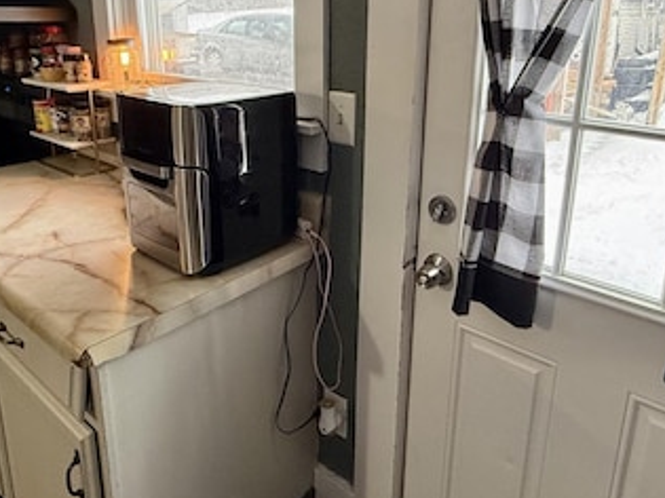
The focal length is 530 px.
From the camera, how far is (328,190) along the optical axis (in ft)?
4.22

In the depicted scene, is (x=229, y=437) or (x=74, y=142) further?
(x=74, y=142)

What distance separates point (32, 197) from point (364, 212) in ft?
3.33

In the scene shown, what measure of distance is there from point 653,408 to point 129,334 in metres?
0.93

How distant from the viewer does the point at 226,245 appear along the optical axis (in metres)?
1.13

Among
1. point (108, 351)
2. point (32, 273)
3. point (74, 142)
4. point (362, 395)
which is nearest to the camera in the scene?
point (108, 351)

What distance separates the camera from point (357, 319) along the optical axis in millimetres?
1357

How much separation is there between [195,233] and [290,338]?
444mm

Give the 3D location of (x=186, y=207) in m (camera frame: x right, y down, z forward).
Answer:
(-0.28, -0.09, 1.05)

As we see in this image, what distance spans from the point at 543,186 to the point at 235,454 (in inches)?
37.0

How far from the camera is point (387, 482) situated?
4.79 ft

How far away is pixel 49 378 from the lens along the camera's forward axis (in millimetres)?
1132

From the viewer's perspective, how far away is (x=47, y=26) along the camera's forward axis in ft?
6.21

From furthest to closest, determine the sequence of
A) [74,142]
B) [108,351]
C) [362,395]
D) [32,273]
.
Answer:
[74,142] → [362,395] → [32,273] → [108,351]

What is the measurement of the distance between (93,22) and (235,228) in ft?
3.59

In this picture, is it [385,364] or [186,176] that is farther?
[385,364]

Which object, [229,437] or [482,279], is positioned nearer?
[482,279]

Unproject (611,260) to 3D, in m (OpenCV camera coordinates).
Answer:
(0.50, 0.01, 0.96)

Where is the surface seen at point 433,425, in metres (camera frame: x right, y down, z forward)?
(0.24, 0.39, 1.34)

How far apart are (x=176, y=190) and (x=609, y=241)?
815mm

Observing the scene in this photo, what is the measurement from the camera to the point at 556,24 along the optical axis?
81 cm

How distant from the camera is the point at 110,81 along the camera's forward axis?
1660 mm

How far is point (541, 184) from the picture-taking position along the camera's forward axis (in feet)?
3.06
